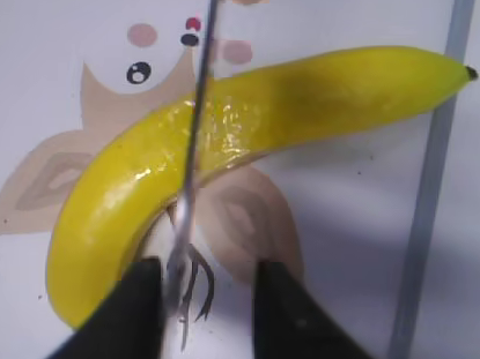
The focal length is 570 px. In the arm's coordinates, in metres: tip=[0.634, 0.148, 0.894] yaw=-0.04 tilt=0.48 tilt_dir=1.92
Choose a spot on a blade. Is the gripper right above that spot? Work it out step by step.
Blade: pixel (193, 129)
Where the gripper would land: (258, 256)
Gap right in the picture ≈ -0.021 m
Gap up in the picture ≈ 0.048 m
Picture right, in the arm's axes = (cos(yaw), sin(yaw)) = (cos(-0.04), sin(-0.04)) = (0.999, -0.040)
Picture up, in the arm's axes = (-sin(yaw), cos(yaw)) = (0.040, 0.999)
Move = gap right * picture right + gap up * picture up = -0.021 * (0.999, -0.040) + 0.048 * (0.040, 0.999) = (-0.019, 0.049) m
New position = tip + move = (0.634, 0.148) + (-0.019, 0.049) = (0.615, 0.197) m
Distance to move = sqrt((-0.019)^2 + 0.049^2) = 0.053 m
Lined up (within 0.02 m)? 0.053 >= 0.02, so no
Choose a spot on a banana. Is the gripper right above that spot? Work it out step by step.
Banana: pixel (266, 106)
Where the gripper would land: (258, 256)
Gap right in the picture ≈ 0.006 m
Gap up in the picture ≈ 0.057 m
Picture right, in the arm's axes = (cos(yaw), sin(yaw)) = (cos(-0.04), sin(-0.04)) = (0.999, -0.040)
Picture up, in the arm's axes = (-sin(yaw), cos(yaw)) = (0.040, 0.999)
Move = gap right * picture right + gap up * picture up = 0.006 * (0.999, -0.040) + 0.057 * (0.040, 0.999) = (0.008, 0.057) m
New position = tip + move = (0.634, 0.148) + (0.008, 0.057) = (0.642, 0.205) m
Distance to move = sqrt(0.008^2 + 0.057^2) = 0.058 m
Lined up (within 0.02 m)? 0.058 >= 0.02, so no
